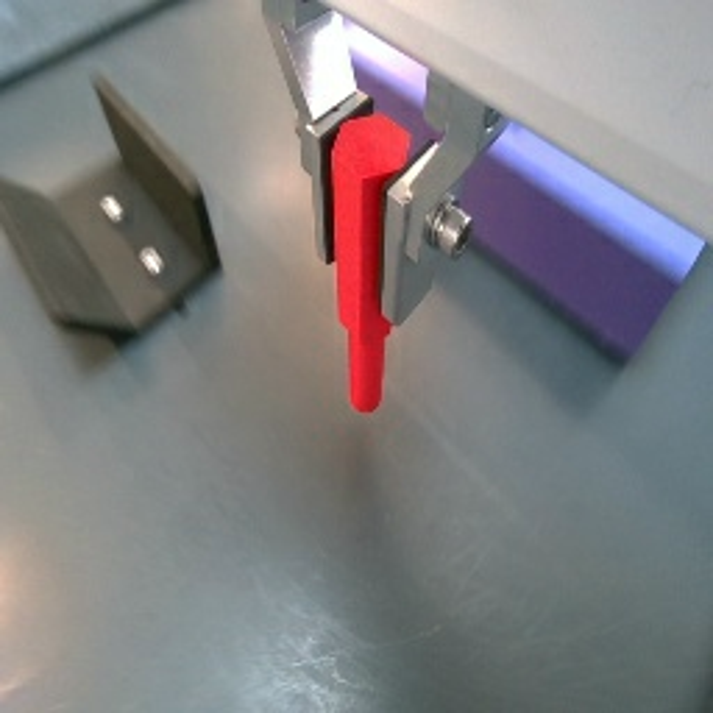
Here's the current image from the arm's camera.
- range to point 616,226: 20 centimetres
- depth at point 449,377: 23 centimetres
- depth of point 408,608: 18 centimetres
- which nearer point 243,240 vs point 703,519: point 703,519
- point 611,486 depth (from camera): 20 centimetres
- point 218,218 camera distance: 29 centimetres
